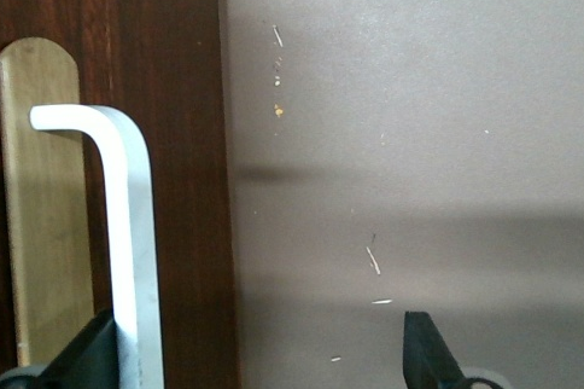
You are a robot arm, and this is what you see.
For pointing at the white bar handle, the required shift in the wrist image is up.
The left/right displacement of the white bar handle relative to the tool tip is 3.9 centimetres to the left.
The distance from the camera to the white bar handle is 13.1 centimetres.
